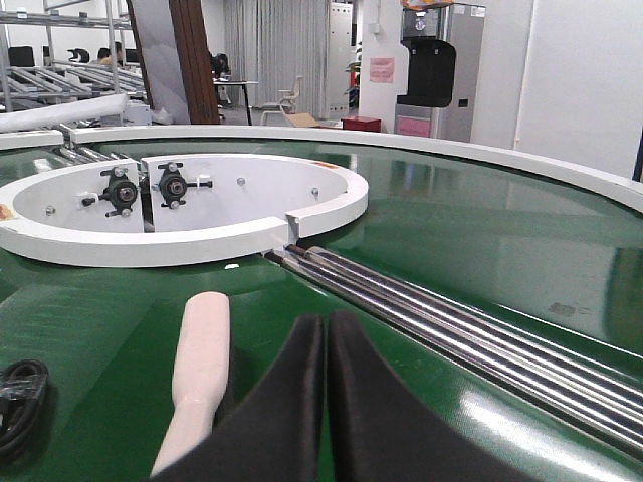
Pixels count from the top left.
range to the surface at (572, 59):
306.5 centimeters
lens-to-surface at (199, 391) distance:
30.5 centimeters
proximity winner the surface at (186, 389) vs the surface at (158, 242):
The surface at (186, 389)
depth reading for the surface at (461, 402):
39.2 centimeters
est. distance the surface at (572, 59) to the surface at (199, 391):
338.0 centimeters
